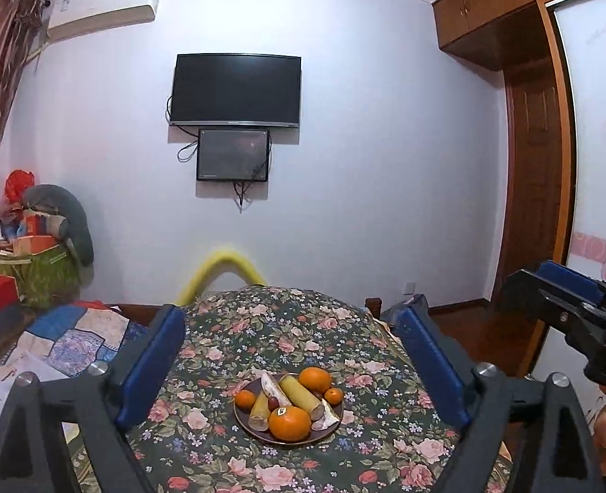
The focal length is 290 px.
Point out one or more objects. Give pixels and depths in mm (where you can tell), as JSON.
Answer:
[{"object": "television", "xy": [236, 90], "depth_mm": 1423}, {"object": "smaller screen", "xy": [233, 155], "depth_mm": 1502}, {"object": "patchwork quilt", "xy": [73, 340], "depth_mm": 767}, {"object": "floral tabletop", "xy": [317, 484]}]

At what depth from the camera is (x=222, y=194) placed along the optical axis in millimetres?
1617

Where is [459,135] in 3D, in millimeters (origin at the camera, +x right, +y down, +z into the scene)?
(1161, -796, 1837)

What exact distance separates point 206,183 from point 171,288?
2.241 ft

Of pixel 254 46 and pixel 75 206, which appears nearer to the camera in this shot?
pixel 75 206

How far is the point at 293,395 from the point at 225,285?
1.326m

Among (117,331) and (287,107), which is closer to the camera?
(117,331)

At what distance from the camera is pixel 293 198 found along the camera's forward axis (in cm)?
170.4

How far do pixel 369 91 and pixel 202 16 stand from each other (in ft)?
3.839

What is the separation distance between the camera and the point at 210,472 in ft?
1.020

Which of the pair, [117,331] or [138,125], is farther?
[138,125]

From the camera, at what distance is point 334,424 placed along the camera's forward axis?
1.433 ft

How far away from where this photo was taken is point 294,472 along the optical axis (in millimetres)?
338

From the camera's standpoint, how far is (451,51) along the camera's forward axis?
1.637 metres

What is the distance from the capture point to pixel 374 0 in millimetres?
1480

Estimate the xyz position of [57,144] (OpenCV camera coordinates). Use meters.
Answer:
(-1.569, -0.624, 1.297)

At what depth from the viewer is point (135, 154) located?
1.452m

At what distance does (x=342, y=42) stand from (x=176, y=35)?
1.049 m
